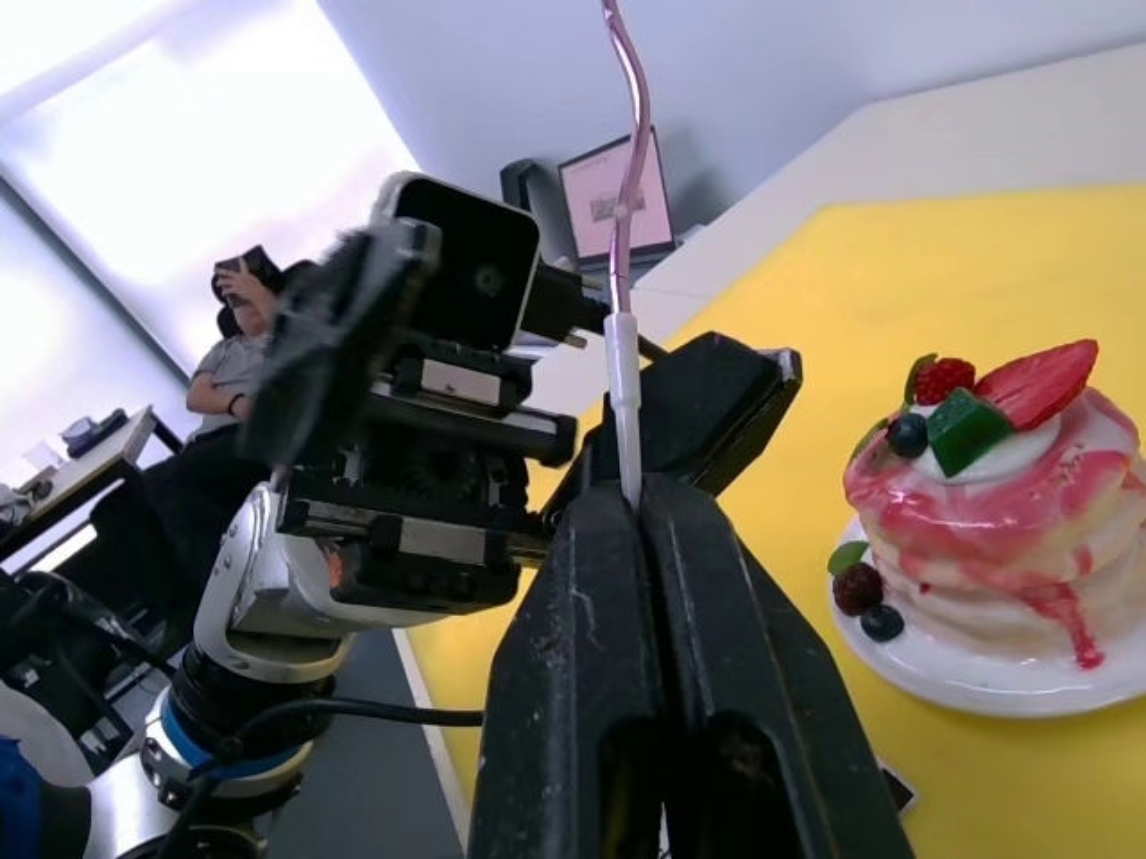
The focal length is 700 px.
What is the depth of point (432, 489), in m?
0.170
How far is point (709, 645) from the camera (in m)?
0.063
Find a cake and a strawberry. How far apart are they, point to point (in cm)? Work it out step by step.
Cake: at (996, 493), depth ≈ 20.2 cm
Strawberry: at (1035, 385), depth ≈ 20.8 cm
Difference in the image plane ≈ 3.6 cm
Depth difference = 20.8 − 20.2 = 0.6 cm
Total distance = √(difference in the image plane² + depth difference²) = √(3.6² + 0.6²) = 3.6 cm
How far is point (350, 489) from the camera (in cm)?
15.1
